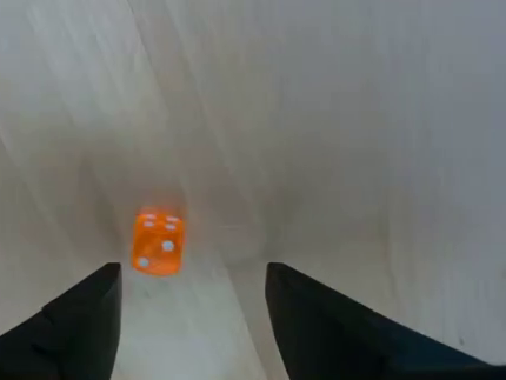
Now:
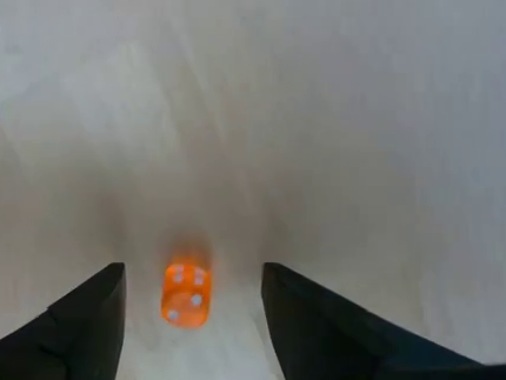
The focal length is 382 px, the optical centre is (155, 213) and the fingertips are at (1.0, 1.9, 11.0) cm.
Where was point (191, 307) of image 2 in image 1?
[162, 255]
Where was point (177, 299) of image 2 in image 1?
[148, 246]
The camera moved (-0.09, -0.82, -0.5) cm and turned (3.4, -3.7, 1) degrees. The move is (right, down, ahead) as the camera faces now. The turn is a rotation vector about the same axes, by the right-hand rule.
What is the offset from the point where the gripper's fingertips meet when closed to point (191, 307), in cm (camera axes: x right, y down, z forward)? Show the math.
Same point in image 1: (162, 255)
Lens distortion: small
Without the rotation = (162, 255) rotated by (-3.4, 3.7, -1) degrees = (188, 278)
Parallax in y = 278 − 307 = -29 px
Pixels from centre = 278 − 213 = 65 px
Depth = (focal length × move down − pixels from centre × move ahead) / parallax = (382 × (-0.82) − 65 × (-0.5)) / (-29) = (-313.24 − (-32.5)) / (-29) = -280.74 / (-29) = 9.7 cm
Right of the camera = (x − centre x) × depth / focal length = (191 − 155) × 9.7 / 382 = 0.9 cm
Down from the camera = (y − centre y) × depth / focal length = (307 − 213) × 9.7 / 382 = 2.4 cm
Offset = (right, down, depth) − fingertips = (0.9, 2.4, 9.7) − (1.0, 1.9, 11.0) = (-0.1, 0.5, -1.3) cm
Between the fingers? yes
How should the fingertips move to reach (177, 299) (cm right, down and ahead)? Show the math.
Same point in image 1: (148, 246)
Lens distortion: small
Without the rotation = (148, 246) rotated by (-3.4, 3.7, -1) degrees = (174, 269)
Parallax in y = 269 − 299 = -30 px
Pixels from centre = 269 − 213 = 56 px
Depth = (focal length × move down − pixels from centre × move ahead) / parallax = (382 × (-0.82) − 56 × (-0.5)) / (-30) = (-313.24 − (-28)) / (-30) = -285.24 / (-30) = 9.5 cm
Right of the camera = (x − centre x) × depth / focal length = (177 − 155) × 9.5 / 382 = 0.5 cm
Down from the camera = (y − centre y) × depth / focal length = (299 − 213) × 9.5 / 382 = 2.1 cm
Offset = (right, down, depth) − fingertips = (0.5, 2.1, 9.5) − (1.0, 1.9, 11.0) = (-0.5, 0.2, -1.5) cm
Between the fingers? yes
